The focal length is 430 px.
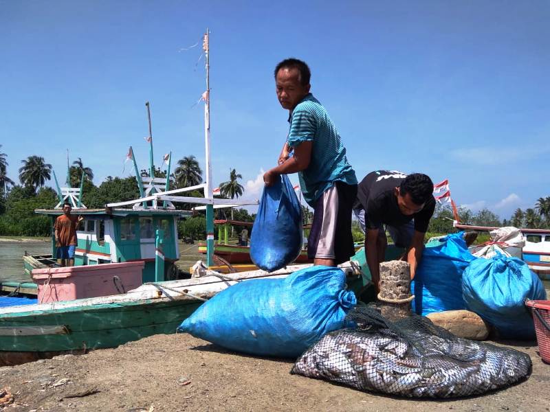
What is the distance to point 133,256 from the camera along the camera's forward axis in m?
9.98

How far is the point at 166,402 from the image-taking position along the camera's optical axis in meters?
2.23

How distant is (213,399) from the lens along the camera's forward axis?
2.27 m

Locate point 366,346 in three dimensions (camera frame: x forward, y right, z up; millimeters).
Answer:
(2373, 505, -773)

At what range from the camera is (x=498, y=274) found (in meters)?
3.35

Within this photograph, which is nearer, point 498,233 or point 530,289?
point 530,289

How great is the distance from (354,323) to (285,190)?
1.10m

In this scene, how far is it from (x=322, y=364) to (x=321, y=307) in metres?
0.35

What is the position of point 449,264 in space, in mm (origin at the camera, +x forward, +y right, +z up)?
(3801, 1536, -512)

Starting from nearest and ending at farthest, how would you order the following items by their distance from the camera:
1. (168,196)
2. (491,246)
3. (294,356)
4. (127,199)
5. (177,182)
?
(294,356), (491,246), (168,196), (127,199), (177,182)

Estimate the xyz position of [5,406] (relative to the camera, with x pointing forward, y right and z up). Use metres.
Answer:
(2.23, -1.39, -1.04)

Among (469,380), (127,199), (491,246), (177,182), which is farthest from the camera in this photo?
(177,182)

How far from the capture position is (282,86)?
3129 mm

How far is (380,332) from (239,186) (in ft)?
196

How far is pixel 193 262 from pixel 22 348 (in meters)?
17.1

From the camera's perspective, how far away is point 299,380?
250 cm

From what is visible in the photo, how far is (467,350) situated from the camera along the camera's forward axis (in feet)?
8.22

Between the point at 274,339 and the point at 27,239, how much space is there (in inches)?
1718

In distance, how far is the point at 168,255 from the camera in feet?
34.9

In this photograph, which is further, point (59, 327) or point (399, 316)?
point (59, 327)

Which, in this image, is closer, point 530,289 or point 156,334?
point 530,289

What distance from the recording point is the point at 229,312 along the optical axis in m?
2.94

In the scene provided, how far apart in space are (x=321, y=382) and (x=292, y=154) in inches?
61.2
